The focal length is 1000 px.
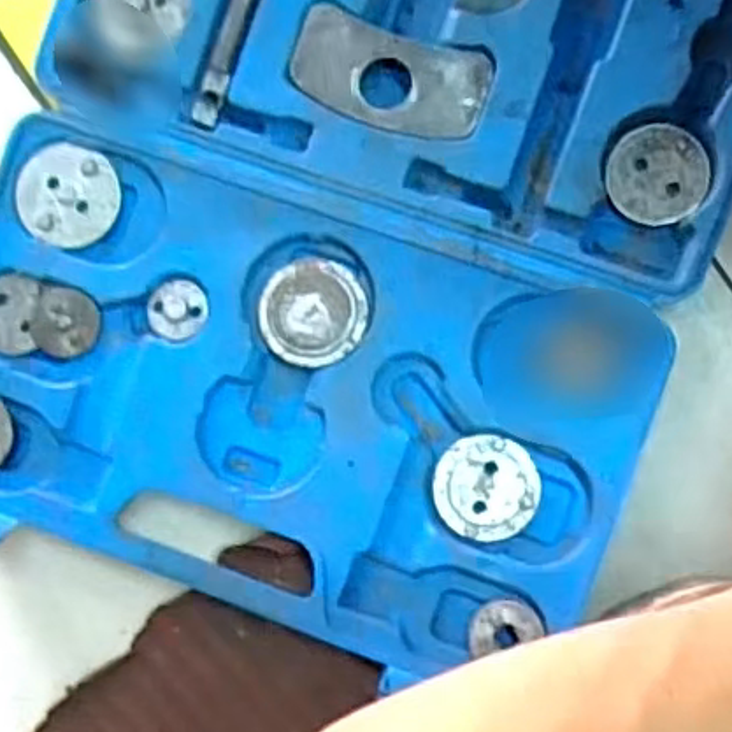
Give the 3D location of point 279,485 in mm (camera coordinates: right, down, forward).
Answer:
(-42, 58, 482)

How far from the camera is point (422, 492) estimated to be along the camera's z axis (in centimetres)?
47.9

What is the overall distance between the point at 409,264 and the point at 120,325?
5.87 inches

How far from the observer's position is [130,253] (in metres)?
0.506

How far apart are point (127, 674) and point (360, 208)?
0.265 metres

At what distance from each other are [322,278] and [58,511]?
174 millimetres

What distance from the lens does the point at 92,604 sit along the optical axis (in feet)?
1.679

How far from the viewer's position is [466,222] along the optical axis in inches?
18.93

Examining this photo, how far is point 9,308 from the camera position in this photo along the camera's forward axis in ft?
1.665

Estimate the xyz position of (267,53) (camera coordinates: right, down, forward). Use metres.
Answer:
(-0.048, -0.153, 0.497)

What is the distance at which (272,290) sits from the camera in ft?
1.607

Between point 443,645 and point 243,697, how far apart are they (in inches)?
4.29

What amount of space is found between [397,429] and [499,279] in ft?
0.282

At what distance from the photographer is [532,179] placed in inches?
19.20

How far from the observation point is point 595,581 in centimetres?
48.1

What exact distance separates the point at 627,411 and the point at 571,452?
0.032 m

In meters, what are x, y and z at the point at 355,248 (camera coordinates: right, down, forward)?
(-0.005, -0.057, 0.486)

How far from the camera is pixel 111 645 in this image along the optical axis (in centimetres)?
50.9
